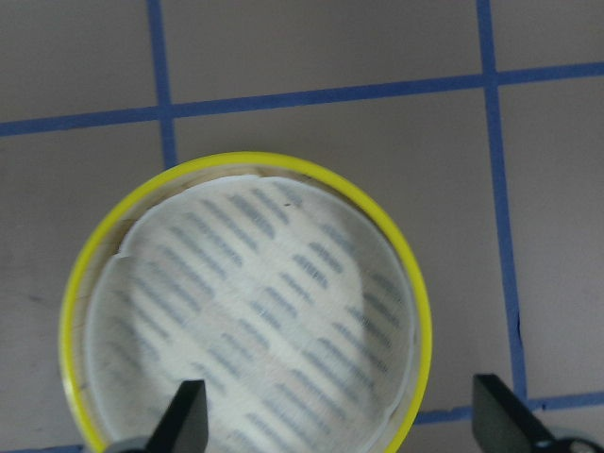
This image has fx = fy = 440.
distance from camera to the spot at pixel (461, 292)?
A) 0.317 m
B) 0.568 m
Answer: A) 0.317 m
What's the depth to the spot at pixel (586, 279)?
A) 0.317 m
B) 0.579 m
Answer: A) 0.317 m
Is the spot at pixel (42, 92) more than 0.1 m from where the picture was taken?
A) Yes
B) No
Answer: A) Yes
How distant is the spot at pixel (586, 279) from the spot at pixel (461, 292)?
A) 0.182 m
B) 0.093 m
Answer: B) 0.093 m
